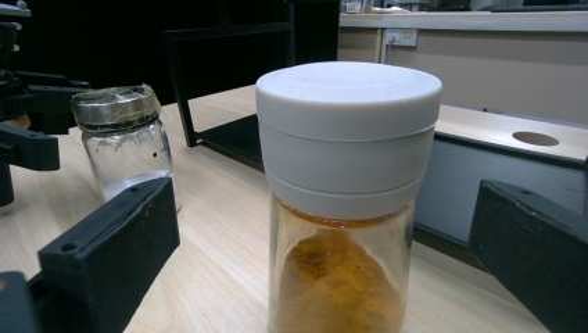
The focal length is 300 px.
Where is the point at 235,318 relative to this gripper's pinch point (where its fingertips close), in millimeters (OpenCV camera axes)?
(-47, 94, 86)

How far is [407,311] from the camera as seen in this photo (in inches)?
7.76

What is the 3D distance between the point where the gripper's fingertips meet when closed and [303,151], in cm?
2.4

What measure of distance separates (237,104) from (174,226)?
58.5 cm

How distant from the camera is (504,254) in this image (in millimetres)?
80

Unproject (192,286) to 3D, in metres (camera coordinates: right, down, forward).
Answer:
(-0.075, 0.089, 0.222)

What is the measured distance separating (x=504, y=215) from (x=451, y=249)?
0.187m

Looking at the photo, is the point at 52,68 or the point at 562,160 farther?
the point at 52,68

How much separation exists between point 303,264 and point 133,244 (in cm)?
6.5

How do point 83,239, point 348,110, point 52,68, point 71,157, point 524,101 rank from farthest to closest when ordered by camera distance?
point 524,101 > point 52,68 > point 71,157 > point 348,110 > point 83,239

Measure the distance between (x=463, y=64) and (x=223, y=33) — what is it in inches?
55.32

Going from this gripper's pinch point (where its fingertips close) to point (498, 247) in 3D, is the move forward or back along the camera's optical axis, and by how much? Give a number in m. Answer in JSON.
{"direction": "back", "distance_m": 0.030}

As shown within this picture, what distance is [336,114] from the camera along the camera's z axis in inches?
3.28

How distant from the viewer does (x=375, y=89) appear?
0.090 m

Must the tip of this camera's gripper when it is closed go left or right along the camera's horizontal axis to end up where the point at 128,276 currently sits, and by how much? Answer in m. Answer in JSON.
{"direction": "left", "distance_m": 0.046}

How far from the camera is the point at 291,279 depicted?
0.122 meters

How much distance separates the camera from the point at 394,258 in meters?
0.115

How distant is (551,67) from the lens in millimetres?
1258

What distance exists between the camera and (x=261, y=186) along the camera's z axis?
1.143 feet

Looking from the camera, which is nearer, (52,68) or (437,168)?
(437,168)

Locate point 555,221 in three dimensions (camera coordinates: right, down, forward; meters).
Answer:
(0.059, 0.012, 0.067)

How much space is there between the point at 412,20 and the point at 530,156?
1.419 metres

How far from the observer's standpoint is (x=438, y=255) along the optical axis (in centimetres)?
24.0

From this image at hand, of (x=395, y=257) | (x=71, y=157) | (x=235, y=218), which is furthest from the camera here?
(x=71, y=157)

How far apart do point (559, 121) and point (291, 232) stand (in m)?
1.725

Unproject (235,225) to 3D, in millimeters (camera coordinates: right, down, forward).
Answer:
(-55, 56, 285)

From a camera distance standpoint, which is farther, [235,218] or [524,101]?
[524,101]
